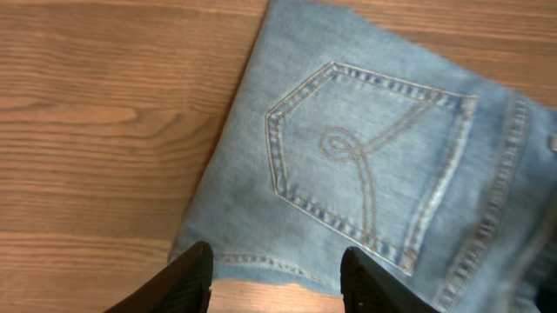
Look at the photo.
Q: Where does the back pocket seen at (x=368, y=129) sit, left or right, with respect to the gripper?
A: Right.
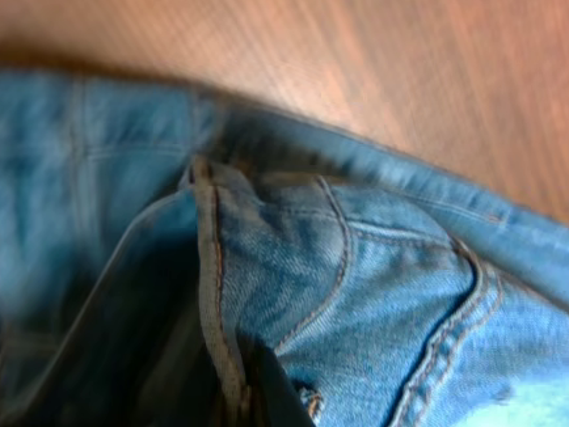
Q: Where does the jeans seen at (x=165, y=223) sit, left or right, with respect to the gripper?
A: Left.
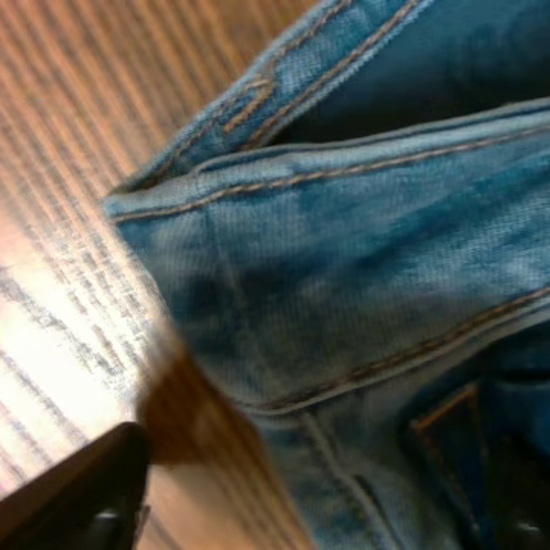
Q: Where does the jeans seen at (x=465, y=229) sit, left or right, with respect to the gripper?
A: Right.
